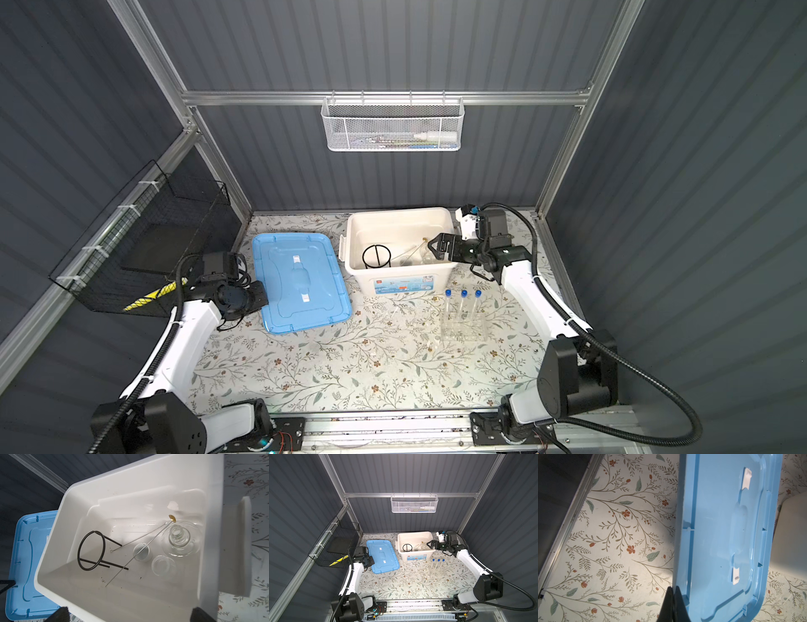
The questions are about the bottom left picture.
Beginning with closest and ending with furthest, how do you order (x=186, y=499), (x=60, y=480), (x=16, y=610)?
1. (x=186, y=499)
2. (x=16, y=610)
3. (x=60, y=480)

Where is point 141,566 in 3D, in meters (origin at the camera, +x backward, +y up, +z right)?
(-0.336, -0.074, 0.017)

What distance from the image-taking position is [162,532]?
0.334 metres

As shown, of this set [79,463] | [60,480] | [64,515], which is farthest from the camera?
[60,480]

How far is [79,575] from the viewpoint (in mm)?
325

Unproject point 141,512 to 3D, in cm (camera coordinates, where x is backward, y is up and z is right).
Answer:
(-32.9, 6.0, 1.7)

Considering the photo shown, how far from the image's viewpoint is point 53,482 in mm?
710

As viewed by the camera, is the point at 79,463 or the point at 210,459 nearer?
the point at 210,459

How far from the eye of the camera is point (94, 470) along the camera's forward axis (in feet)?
1.917

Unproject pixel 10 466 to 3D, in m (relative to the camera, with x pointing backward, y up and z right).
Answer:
(-0.564, 0.307, -0.569)

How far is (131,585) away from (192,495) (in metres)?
0.242

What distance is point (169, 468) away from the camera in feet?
0.645

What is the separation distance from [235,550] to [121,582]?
28.0cm

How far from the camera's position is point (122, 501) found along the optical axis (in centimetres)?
30.2

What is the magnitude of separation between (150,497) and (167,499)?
0.111ft

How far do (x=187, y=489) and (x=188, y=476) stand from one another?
25 millimetres

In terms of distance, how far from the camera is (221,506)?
12.6cm

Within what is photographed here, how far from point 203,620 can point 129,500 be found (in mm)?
253

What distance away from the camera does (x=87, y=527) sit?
35.6cm

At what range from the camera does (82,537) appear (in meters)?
0.342

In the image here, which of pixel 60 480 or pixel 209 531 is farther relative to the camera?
pixel 60 480

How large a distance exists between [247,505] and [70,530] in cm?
33.4
